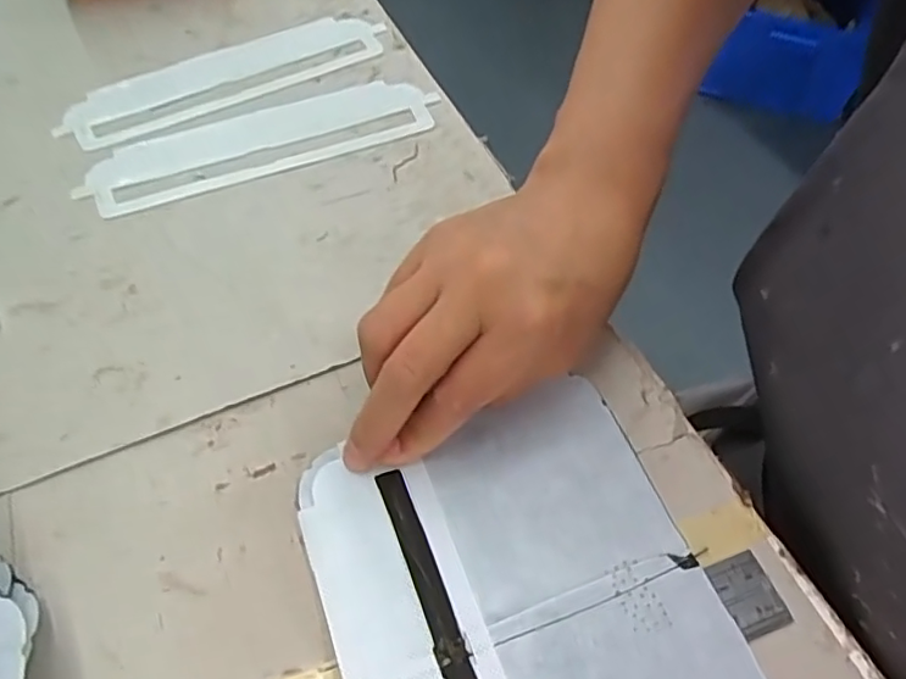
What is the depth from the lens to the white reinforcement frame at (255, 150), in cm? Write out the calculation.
Opposite edges: (74, 194), (437, 96)
Actual size parallel to the image plane: about 20.1 cm
Apparent size = sqrt((437 - 74)^2 + (194 - 96)^2) = 376 px
Focal length: about 680 px
Distance from the camera = focal length * actual size / apparent size = 680 * 20.1 / 376 = 36.4 cm
